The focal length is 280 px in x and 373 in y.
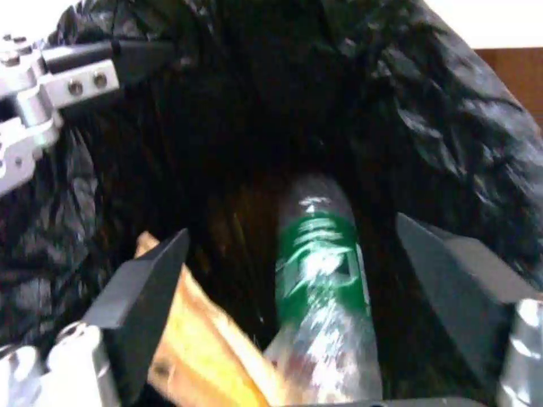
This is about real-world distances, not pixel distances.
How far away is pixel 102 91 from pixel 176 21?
5.6 cm

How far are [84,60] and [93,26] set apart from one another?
1.7cm

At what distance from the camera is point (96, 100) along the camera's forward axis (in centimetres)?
15.0

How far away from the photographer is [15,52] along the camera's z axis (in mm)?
130

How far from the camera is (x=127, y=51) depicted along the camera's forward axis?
0.154 m

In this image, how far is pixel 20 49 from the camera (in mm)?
136

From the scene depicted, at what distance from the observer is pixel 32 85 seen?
0.408 feet

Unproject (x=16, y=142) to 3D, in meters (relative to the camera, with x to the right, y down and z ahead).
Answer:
(-0.112, -0.019, 0.122)

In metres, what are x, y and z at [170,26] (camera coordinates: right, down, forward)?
(-0.062, -0.080, 0.171)

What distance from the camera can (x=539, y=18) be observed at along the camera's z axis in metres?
0.416

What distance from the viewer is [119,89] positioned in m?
0.157

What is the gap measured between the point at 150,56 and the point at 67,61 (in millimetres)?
41

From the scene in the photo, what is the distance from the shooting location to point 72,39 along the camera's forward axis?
0.148 metres

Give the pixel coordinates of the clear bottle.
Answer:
[319, 284]
